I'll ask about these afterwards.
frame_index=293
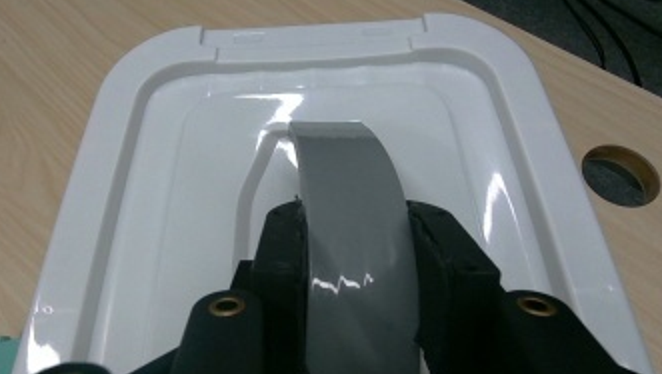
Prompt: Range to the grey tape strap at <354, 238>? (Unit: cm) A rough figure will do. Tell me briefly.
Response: The depth is 9 centimetres.

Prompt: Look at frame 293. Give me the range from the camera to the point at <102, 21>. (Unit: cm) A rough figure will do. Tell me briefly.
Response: Its depth is about 39 centimetres.

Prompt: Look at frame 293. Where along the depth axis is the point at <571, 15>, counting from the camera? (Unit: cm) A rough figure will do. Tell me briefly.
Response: Around 131 centimetres.

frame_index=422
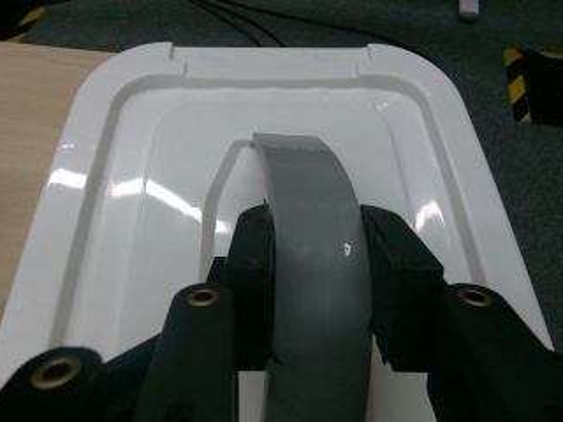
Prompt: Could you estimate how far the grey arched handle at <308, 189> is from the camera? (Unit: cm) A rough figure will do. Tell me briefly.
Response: Close to 10 centimetres.

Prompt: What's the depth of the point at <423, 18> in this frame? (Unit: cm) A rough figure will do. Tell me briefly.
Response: Looks like 141 centimetres.

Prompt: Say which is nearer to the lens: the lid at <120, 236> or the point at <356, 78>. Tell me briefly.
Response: Looks like the lid at <120, 236>.

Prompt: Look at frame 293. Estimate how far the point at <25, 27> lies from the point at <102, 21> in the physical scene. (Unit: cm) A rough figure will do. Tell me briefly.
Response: They're about 7 centimetres apart.

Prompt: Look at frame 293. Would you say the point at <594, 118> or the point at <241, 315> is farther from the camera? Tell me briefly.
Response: My answer is the point at <594, 118>.

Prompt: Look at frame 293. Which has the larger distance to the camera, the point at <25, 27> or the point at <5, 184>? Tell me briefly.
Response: The point at <25, 27>, by depth.

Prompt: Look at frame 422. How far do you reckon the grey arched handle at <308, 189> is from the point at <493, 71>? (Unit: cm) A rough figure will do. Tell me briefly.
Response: Close to 145 centimetres.

